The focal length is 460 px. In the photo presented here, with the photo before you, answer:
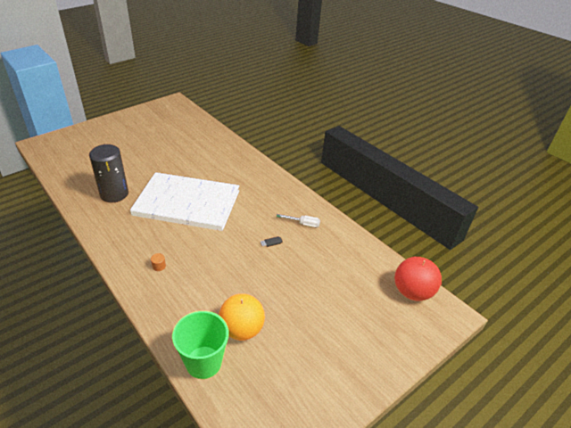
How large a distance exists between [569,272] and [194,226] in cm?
184.6

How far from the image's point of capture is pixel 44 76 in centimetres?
194.6

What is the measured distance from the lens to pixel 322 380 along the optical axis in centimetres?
72.7

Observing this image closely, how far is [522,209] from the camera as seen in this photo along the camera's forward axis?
2420 millimetres

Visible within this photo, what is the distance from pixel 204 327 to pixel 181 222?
0.313 metres

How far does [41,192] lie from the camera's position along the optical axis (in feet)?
7.544

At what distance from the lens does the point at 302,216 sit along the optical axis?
990 mm

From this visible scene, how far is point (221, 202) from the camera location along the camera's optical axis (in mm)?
1016

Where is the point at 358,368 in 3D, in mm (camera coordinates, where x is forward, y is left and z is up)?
(748, -117, -250)

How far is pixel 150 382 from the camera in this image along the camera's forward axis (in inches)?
61.53

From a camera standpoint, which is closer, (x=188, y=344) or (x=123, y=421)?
(x=188, y=344)

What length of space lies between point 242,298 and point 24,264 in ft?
5.237

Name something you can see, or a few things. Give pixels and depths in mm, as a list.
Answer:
- can (109, 173): 959 mm
- screwdriver (302, 220): 984 mm
- cylinder (158, 262): 857 mm
- cup (201, 341): 743 mm

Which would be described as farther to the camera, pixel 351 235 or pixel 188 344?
pixel 351 235

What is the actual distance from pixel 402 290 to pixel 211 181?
0.502 meters

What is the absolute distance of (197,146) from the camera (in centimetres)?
121.0

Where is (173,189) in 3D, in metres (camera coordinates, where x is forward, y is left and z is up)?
(1.042, 0.261, 0.057)
